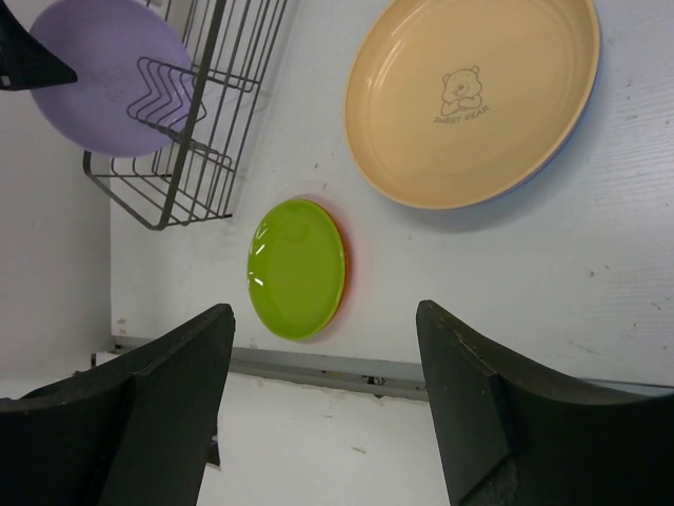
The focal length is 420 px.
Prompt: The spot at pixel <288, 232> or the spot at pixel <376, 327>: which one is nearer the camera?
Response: The spot at pixel <376, 327>

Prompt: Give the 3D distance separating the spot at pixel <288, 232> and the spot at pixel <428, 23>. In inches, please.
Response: 9.7 inches

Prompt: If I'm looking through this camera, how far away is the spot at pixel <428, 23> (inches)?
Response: 13.8 inches

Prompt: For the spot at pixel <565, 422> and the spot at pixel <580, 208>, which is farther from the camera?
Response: The spot at pixel <580, 208>

